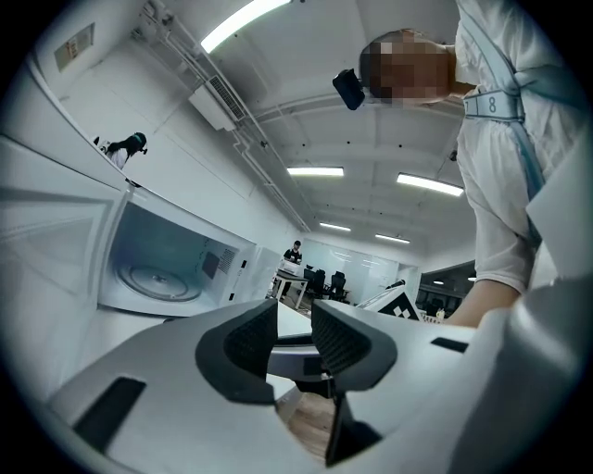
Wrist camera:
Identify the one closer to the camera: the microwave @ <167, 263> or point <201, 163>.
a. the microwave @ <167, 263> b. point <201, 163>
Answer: a.
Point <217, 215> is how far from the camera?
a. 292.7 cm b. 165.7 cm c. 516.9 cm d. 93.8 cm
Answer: a.
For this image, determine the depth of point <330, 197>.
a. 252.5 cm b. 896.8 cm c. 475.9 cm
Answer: c.
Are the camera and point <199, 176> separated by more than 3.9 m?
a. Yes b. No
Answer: b.
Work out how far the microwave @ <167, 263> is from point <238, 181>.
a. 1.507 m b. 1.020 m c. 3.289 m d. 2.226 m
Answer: c.
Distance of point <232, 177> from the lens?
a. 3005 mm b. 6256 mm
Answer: a.
